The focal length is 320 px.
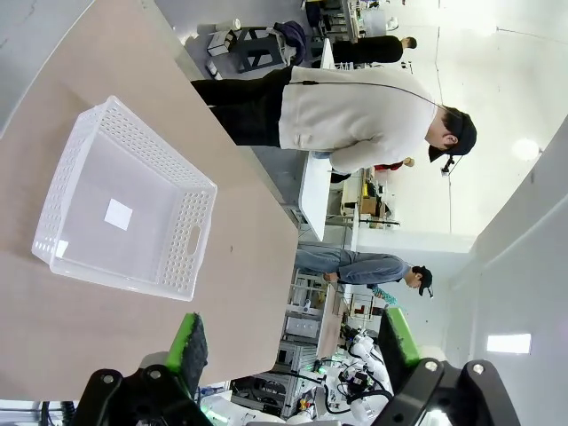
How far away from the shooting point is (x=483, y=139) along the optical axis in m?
4.022

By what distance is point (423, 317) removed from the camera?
437.7 cm

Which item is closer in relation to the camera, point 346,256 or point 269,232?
point 269,232

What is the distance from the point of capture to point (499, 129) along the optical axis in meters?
3.904

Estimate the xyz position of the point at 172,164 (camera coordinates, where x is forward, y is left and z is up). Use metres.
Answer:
(0.488, 0.177, 0.085)

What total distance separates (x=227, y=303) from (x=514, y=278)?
311.9 cm

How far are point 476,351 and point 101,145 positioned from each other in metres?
4.176

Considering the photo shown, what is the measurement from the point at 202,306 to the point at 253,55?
2174 millimetres

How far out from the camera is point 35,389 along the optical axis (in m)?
0.277

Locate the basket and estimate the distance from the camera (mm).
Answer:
(182, 240), 547 mm

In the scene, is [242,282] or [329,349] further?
[329,349]

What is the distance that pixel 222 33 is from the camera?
6.778 feet

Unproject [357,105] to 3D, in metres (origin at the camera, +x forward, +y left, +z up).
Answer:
(1.085, -0.264, 0.403)

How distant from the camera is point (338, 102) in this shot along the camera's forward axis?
3.624ft

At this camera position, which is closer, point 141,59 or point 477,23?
point 141,59

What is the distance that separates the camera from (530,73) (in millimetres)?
3791

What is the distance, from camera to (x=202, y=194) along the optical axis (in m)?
0.561

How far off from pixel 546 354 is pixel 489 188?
273.2cm
